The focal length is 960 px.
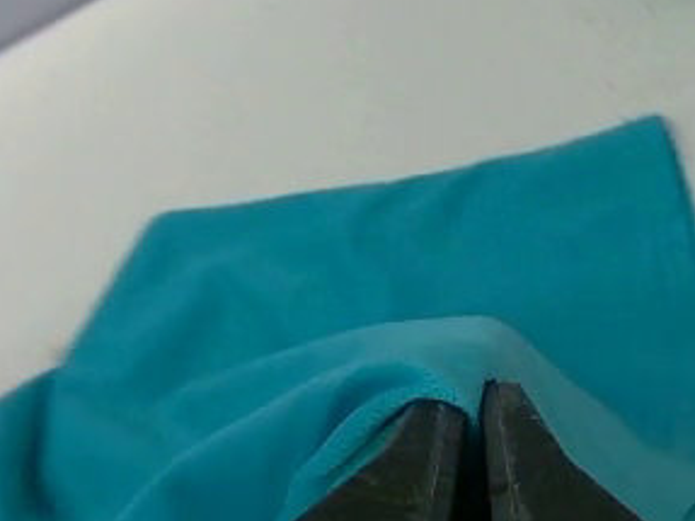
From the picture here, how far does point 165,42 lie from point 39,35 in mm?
109

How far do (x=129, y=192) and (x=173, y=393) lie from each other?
0.147 meters

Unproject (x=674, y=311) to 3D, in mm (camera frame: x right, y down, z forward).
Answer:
(140, 22, 395)

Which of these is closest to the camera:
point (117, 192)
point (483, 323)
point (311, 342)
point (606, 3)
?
point (483, 323)

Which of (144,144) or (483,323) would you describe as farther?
(144,144)

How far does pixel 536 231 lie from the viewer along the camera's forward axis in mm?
440

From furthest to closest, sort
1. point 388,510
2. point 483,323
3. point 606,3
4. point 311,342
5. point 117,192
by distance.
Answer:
1. point 117,192
2. point 606,3
3. point 311,342
4. point 483,323
5. point 388,510

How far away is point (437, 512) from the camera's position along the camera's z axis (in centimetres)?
9.2

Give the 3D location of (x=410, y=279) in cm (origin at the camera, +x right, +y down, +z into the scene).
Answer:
(3.1, 0.9, 45.6)

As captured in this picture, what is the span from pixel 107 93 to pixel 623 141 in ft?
1.096

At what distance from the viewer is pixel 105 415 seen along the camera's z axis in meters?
0.473

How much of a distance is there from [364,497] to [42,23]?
2.135 ft

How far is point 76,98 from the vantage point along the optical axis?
2.071ft

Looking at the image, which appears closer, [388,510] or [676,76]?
[388,510]

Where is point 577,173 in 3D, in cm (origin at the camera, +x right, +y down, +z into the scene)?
(11.0, -4.2, 44.6)

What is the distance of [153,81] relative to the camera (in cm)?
61.0

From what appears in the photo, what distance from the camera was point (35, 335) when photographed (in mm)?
554

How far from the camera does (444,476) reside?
0.103 meters

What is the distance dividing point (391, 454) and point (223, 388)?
0.362m

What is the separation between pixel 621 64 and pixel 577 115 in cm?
3.6

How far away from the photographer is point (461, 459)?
4.49 inches

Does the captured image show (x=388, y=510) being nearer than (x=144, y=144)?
Yes

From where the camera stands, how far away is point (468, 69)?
1.680 feet
